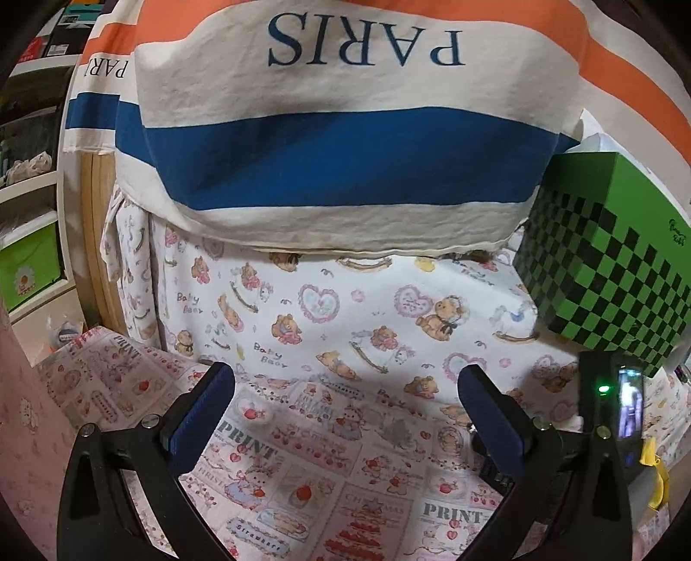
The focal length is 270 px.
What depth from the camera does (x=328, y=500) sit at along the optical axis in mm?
143

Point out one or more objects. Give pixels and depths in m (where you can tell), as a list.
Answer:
- checkered box [605, 268]
- pink printed cloth [302, 465]: 0.167 m
- teddy-bear cloth [345, 311]: 0.208 m
- striped fabric marked PARIS [345, 143]: 0.140 m

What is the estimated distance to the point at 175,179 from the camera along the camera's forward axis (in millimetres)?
154

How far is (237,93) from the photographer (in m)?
0.111

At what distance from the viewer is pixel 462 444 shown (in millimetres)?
201

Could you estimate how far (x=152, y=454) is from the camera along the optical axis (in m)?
0.049

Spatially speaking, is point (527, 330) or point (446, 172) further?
point (527, 330)

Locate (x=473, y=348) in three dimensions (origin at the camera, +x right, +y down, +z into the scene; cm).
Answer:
(10.1, 4.6, 18.5)

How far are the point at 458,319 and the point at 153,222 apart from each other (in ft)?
1.122

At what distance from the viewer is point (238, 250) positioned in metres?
0.230

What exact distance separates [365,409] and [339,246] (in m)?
0.152

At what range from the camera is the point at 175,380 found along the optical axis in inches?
8.07

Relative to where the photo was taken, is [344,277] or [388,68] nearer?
[388,68]

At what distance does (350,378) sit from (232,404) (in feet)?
0.367

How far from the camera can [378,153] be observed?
0.461 feet

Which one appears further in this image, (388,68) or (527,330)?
(527,330)

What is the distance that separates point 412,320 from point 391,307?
0.019m

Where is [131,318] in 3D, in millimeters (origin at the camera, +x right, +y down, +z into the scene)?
(-364, 52, 346)
